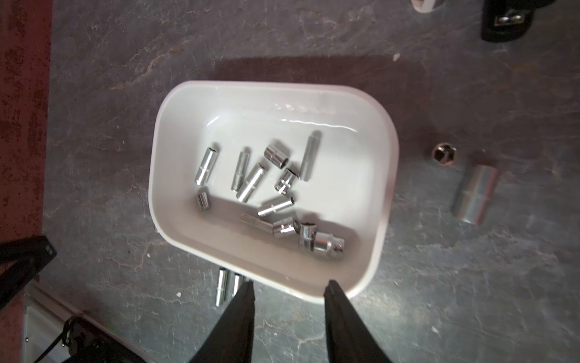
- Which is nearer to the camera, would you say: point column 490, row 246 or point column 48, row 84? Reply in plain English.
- Of point column 490, row 246 and point column 48, row 84, the one in front from the camera's view is point column 490, row 246.
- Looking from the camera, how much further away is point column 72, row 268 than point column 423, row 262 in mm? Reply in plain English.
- The depth offset of point column 72, row 268 relative to point column 423, row 262 is 224 millimeters.
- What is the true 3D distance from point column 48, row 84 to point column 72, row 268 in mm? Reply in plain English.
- The 3D distance between point column 48, row 84 and point column 72, row 268 comes to 371 millimeters.
